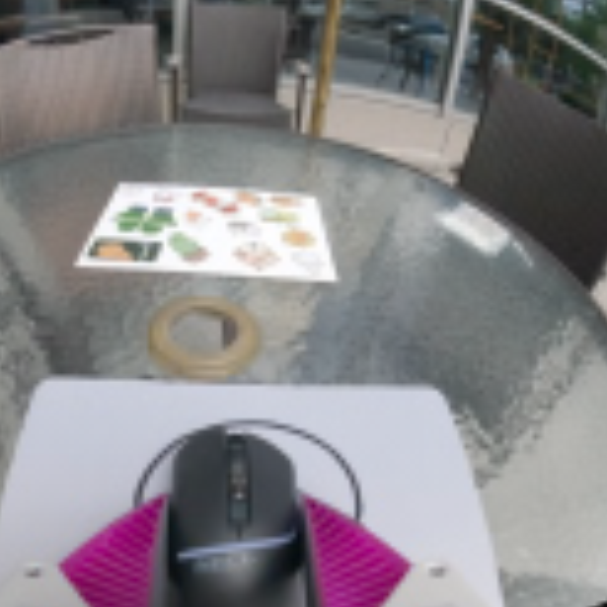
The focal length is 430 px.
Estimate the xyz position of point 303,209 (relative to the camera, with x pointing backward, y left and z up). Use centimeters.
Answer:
(-44.5, -0.2, 9.8)

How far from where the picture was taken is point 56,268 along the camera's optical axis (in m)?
0.31

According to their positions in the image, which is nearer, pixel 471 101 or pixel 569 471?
pixel 569 471

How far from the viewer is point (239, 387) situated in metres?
0.26

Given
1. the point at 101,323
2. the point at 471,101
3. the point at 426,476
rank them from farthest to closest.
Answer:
the point at 471,101, the point at 101,323, the point at 426,476

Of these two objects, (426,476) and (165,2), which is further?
(165,2)

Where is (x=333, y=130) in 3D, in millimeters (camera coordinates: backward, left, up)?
(-2711, -229, 1143)

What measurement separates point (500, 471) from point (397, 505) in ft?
0.27

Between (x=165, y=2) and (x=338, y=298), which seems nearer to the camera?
(x=338, y=298)

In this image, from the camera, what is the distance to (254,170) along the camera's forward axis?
0.50 metres

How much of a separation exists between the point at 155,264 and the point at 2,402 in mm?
168

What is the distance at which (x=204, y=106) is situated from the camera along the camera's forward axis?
1.86 meters

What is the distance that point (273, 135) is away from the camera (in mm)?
611

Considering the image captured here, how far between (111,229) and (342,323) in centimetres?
22.7

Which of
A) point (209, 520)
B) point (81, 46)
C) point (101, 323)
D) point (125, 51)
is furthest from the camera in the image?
point (125, 51)

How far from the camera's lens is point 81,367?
247 mm

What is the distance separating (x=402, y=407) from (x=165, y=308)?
7.00 inches

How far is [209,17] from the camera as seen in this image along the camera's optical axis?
6.168 feet

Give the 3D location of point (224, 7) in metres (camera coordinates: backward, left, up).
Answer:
(-1.865, 0.335, 1.584)

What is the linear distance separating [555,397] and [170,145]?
21.04 inches

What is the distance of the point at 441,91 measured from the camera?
8.851 ft

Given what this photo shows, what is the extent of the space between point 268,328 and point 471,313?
0.601 feet

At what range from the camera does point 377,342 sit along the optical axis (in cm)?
31.2
